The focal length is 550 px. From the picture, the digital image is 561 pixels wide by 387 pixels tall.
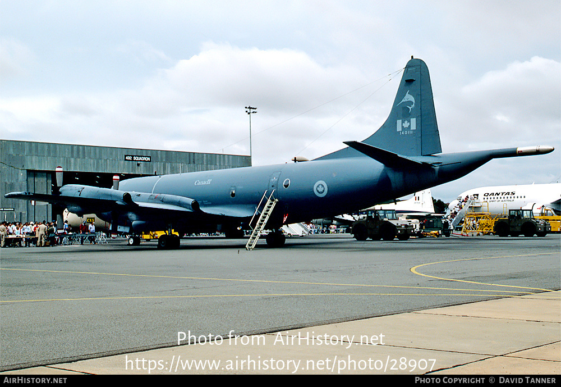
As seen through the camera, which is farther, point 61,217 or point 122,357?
point 61,217

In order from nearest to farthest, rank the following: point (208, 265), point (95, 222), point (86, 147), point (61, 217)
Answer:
point (208, 265) < point (95, 222) < point (86, 147) < point (61, 217)

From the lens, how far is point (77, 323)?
7.19 metres

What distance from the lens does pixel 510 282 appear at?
37.9 ft

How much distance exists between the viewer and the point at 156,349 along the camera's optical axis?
18.5ft

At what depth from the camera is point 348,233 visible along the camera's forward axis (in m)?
64.9

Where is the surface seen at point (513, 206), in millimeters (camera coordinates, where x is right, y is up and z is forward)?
(27020, -1561, 63688)

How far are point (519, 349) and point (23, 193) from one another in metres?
24.9

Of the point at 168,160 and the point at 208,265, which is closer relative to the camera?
the point at 208,265

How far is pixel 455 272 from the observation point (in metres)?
13.8

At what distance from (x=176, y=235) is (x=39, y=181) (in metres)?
37.4

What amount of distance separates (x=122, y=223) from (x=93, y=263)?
10877 mm

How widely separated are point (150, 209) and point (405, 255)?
13260mm

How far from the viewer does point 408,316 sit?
7.46 metres

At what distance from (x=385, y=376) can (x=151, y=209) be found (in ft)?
78.4

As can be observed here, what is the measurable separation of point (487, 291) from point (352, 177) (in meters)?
14.7

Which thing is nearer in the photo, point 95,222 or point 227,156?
point 95,222

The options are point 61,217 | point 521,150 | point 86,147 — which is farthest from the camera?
point 61,217

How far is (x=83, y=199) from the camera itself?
26.8 m

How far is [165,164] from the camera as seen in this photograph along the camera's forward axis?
67375 millimetres

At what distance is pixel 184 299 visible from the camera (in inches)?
372

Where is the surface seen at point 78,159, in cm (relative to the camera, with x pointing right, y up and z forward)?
(-2252, 375, 6119)

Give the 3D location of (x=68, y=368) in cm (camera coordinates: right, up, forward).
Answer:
(-191, -157, 493)
